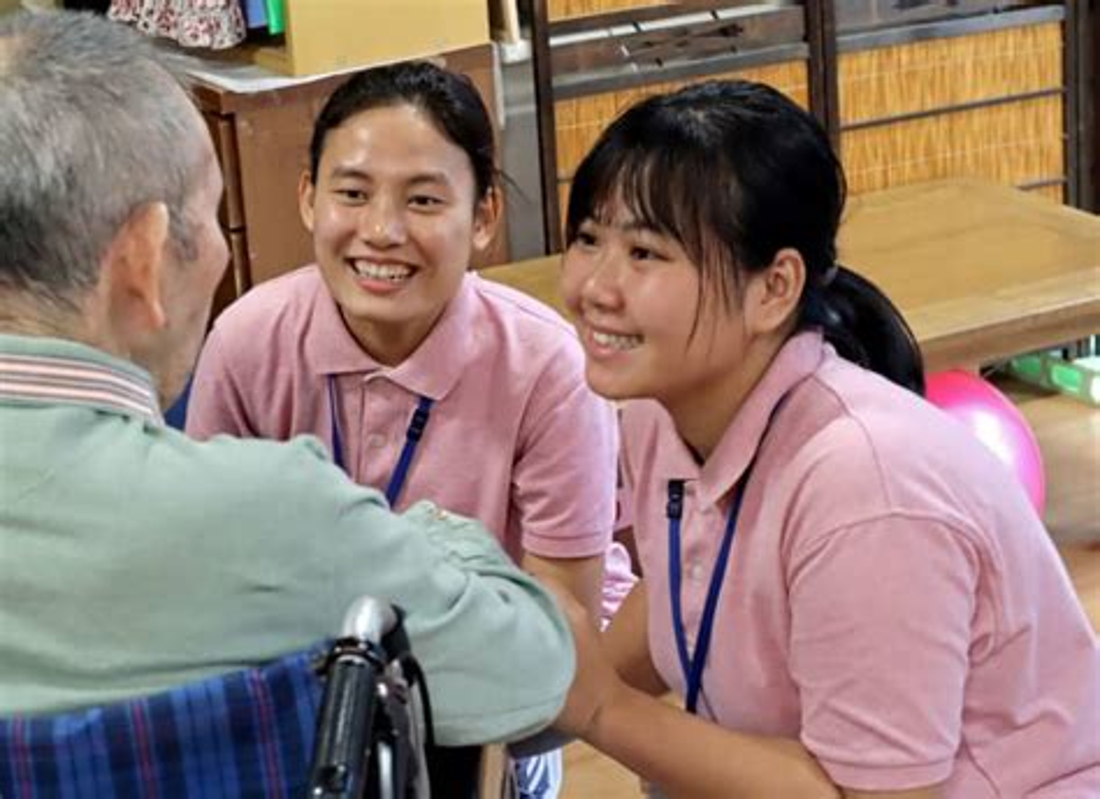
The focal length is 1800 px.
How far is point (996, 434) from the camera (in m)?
3.328
